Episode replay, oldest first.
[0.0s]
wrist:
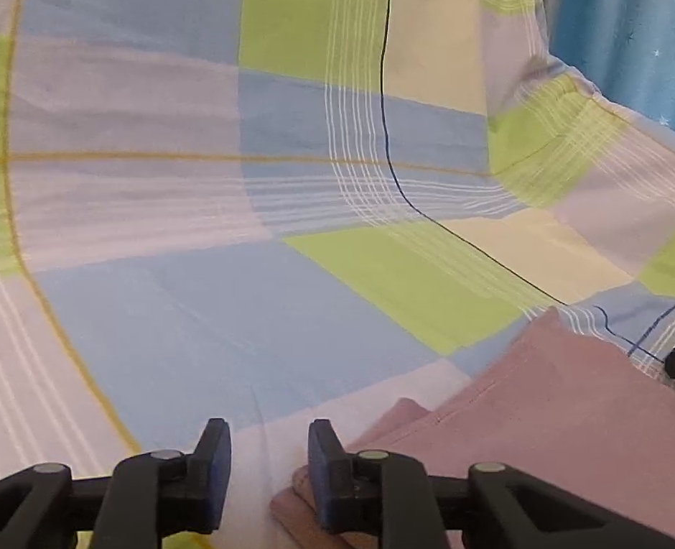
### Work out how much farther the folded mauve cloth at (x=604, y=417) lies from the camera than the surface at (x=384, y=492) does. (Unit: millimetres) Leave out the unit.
164

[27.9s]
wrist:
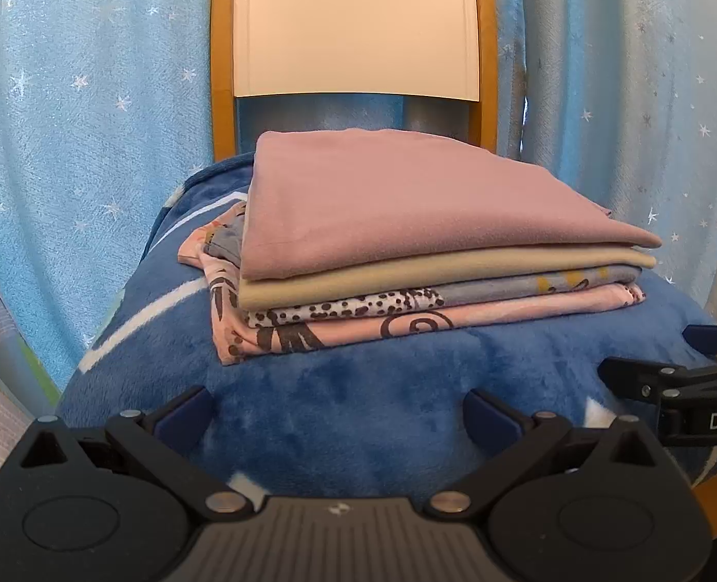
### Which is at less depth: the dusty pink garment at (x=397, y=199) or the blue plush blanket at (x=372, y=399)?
blue plush blanket

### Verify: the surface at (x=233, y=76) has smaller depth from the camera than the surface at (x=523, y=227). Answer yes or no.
No.

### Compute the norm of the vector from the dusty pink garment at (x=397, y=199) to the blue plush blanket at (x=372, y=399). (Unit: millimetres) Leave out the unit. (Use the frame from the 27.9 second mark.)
103

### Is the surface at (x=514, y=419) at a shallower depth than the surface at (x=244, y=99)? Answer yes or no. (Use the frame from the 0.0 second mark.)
Yes.

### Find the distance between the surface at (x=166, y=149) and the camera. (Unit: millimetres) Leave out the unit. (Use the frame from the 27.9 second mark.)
458

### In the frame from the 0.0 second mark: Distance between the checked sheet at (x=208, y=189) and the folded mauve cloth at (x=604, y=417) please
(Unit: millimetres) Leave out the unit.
291

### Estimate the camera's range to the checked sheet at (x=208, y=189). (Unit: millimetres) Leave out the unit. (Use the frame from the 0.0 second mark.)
369

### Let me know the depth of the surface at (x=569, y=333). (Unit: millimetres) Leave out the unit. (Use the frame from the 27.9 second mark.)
200

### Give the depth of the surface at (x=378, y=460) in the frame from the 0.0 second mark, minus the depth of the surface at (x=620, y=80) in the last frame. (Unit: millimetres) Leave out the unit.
-424

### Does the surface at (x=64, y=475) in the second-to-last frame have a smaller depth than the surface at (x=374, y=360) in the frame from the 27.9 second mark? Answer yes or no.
Yes.

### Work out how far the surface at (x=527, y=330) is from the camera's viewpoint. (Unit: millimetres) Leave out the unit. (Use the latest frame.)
198

